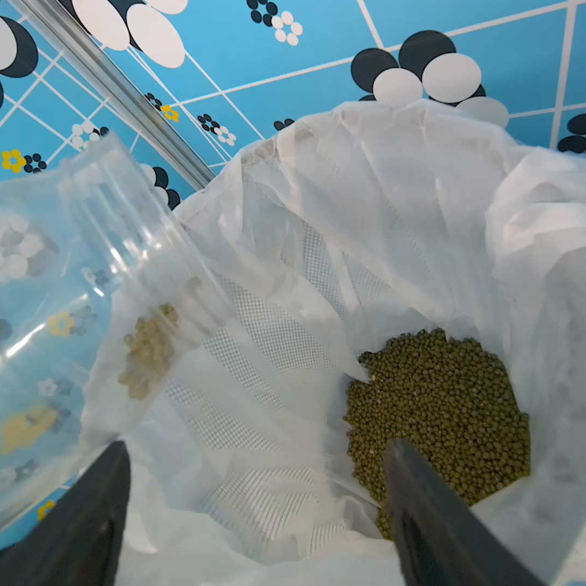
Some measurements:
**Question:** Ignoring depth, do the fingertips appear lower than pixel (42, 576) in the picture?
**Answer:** No

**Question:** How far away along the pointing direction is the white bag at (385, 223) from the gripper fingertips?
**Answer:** Approximately 15.8 cm

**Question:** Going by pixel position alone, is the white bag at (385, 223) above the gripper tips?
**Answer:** Yes

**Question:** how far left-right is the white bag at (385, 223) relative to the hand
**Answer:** 8.7 cm right

